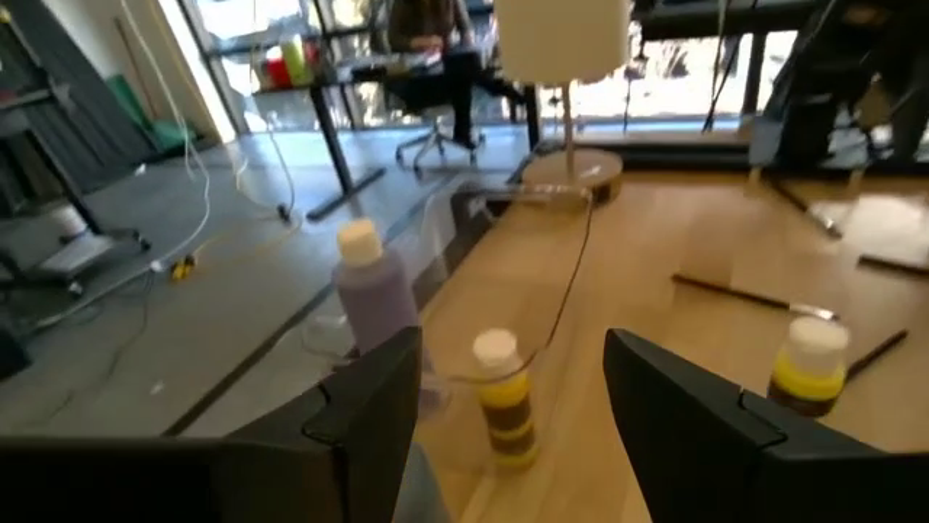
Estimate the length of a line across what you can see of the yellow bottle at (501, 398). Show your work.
Real span ≈ 3.2 cm
Edges: (480, 401), (529, 395)
Apparent span = √((529 - 480)² + (401 - 395)²) = 49 px
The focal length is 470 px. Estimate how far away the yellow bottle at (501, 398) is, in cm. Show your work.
Depth = focal length · real span / apparent span = 470 · 3.2 / 49 = 30.7 cm
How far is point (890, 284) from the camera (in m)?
0.416
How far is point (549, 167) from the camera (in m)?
0.682
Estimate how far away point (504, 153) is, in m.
3.247
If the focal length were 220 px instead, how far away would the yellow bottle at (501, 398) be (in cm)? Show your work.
Depth = focal length · real span / apparent span = 220 · 3.2 / 49 = 14.4 cm
